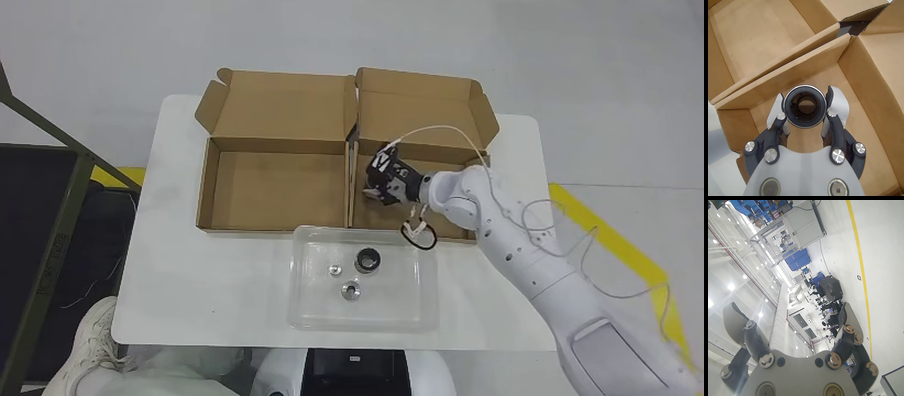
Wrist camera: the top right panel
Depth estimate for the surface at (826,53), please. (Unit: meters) 0.123 m
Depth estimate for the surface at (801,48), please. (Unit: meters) 0.115 m
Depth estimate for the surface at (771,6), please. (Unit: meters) 0.192 m
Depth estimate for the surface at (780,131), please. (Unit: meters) 0.083 m
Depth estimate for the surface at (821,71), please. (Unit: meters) 0.174 m
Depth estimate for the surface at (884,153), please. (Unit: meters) 0.157 m
